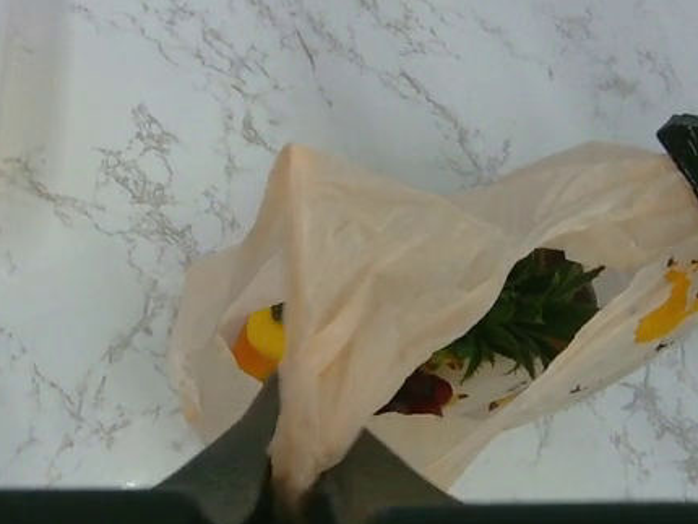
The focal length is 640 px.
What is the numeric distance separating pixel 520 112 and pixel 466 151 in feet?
0.213

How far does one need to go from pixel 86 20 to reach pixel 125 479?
0.385 m

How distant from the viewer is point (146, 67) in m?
0.538

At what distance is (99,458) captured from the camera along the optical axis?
44.2 centimetres

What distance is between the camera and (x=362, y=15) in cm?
58.5

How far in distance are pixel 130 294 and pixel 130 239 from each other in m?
0.045

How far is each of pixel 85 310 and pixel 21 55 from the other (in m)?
0.229

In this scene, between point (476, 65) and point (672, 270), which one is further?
point (476, 65)

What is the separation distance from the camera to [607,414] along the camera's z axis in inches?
20.14

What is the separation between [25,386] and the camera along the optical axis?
0.448 meters

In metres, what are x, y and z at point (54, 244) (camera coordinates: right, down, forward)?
(-0.230, -0.014, 0.482)

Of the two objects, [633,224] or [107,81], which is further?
[107,81]

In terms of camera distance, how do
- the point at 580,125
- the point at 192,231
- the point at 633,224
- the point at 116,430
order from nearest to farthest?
the point at 633,224, the point at 116,430, the point at 192,231, the point at 580,125

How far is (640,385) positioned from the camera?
20.56 inches

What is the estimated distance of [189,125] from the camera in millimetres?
529

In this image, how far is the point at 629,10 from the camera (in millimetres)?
631

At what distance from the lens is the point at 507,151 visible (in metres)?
0.566

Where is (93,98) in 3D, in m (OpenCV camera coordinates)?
(-0.213, -0.136, 0.523)

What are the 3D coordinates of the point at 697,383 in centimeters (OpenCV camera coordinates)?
(28.4, 10.0, 53.0)

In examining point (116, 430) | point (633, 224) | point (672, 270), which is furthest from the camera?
point (116, 430)

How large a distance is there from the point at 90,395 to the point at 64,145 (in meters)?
0.205

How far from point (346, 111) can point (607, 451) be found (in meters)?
0.349

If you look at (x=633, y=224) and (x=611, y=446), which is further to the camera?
(x=611, y=446)
